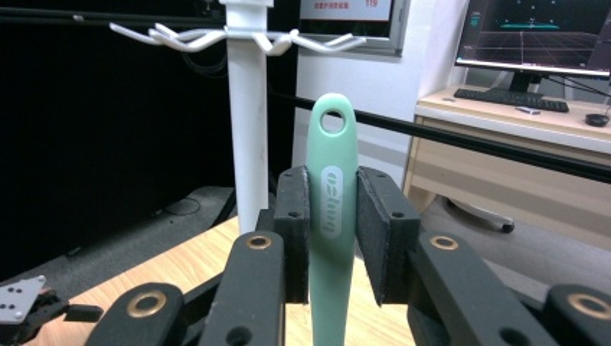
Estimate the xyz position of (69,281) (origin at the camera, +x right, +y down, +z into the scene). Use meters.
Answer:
(-0.977, 0.454, 1.291)

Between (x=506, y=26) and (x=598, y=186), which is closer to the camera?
(x=598, y=186)

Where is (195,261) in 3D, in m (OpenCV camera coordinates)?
(-0.210, 0.171, 0.599)

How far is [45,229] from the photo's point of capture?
125.0 cm

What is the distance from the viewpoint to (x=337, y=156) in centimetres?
9.0

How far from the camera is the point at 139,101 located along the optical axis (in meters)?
1.368

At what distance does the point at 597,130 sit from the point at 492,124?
12.08 inches

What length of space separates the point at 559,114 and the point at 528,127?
0.227 meters

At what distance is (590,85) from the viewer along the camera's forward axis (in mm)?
1502

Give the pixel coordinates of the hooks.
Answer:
[238, 35]

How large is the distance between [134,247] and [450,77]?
1.799 metres

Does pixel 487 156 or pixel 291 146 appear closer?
pixel 487 156

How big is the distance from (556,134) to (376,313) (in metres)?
1.008

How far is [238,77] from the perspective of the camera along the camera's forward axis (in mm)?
162

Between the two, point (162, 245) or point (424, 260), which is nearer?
point (424, 260)

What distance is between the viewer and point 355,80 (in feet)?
5.050

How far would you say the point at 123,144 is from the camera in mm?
1379

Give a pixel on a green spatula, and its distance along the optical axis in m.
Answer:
(332,216), 0.095 m

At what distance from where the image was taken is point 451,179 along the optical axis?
1.397m
